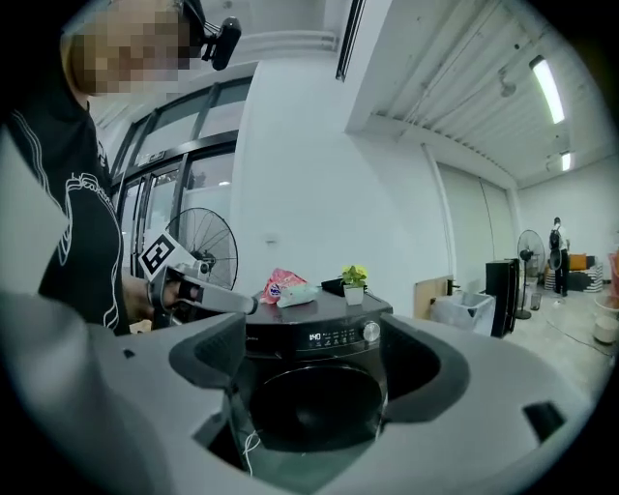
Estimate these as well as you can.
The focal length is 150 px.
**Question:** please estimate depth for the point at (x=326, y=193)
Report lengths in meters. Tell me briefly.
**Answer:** I'd say 1.28 metres.

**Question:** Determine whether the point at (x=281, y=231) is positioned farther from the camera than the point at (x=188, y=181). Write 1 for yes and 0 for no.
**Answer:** 0

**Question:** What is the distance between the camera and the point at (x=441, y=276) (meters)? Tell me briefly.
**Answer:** About 1.28 metres.

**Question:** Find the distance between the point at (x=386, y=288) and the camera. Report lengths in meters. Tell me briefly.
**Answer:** It's roughly 1.23 metres from the lens.

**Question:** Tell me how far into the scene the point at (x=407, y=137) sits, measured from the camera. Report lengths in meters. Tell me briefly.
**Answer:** The camera is 1.38 metres from the point at (x=407, y=137).

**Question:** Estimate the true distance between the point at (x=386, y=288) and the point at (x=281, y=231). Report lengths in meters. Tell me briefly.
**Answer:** Best guess: 1.08 metres.

